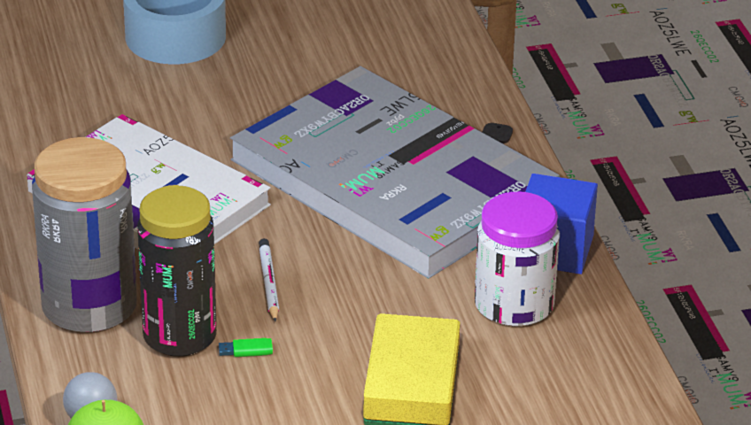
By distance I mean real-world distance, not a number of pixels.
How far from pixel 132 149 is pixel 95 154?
234 millimetres

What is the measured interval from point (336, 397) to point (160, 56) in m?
0.519

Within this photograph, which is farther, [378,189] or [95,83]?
[95,83]

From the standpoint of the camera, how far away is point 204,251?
203.3 cm

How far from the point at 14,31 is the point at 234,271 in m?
0.443

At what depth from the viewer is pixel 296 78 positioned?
7.962ft

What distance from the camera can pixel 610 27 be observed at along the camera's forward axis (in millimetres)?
4117

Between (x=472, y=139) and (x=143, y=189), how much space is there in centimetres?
30.3

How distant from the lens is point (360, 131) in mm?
2313

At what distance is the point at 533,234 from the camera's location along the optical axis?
81.56 inches

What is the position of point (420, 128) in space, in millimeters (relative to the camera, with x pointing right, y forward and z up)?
(41, 2318, 76)

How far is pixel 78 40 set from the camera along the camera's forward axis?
247.5 cm

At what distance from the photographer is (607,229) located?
3.679 m

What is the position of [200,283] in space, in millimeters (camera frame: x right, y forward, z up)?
(-141, 2048, -57)

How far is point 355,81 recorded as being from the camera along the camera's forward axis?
2.378 meters

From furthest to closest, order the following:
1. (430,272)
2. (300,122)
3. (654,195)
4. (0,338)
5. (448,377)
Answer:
(654,195)
(0,338)
(300,122)
(430,272)
(448,377)

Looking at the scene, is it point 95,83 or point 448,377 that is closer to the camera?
point 448,377

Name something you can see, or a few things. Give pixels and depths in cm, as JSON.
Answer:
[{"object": "book", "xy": [385, 167], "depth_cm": 226.8}, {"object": "jar", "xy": [84, 235], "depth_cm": 204.7}]
